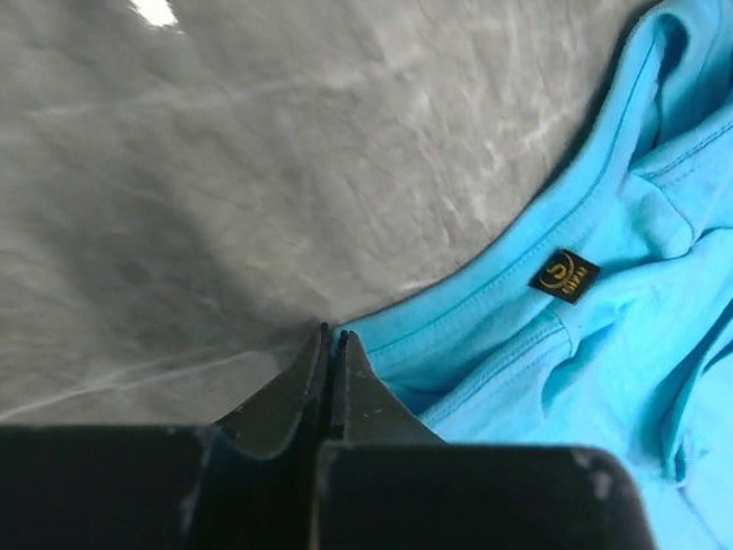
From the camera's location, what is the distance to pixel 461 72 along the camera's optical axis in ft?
0.456

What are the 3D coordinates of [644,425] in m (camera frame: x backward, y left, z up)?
(-0.278, -0.152, -0.082)

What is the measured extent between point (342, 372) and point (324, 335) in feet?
0.101

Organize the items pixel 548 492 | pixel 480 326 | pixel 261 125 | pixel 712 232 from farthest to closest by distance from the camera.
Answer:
pixel 712 232 → pixel 480 326 → pixel 261 125 → pixel 548 492

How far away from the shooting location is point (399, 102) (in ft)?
0.438

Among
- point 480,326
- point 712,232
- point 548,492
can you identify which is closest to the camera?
point 548,492

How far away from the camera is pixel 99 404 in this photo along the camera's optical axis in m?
0.127

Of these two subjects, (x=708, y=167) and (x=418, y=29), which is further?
(x=708, y=167)

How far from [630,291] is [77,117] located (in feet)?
0.645

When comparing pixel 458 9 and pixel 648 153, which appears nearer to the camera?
pixel 458 9

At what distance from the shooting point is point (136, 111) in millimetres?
104

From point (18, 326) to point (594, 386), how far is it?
0.214 meters

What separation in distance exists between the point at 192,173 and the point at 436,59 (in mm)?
69

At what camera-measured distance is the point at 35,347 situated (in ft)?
0.373

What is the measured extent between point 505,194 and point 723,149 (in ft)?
0.294

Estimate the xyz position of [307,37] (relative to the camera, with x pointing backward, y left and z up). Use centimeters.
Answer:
(-11.5, 1.3, 5.4)

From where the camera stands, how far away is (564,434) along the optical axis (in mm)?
226

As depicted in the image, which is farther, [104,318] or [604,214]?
[604,214]

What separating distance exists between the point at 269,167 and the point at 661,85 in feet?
0.464

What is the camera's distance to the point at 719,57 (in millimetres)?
180

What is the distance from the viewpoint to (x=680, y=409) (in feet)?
0.903

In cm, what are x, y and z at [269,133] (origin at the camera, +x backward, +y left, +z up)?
(-12.0, 2.3, 3.3)

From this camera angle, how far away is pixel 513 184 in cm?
16.6
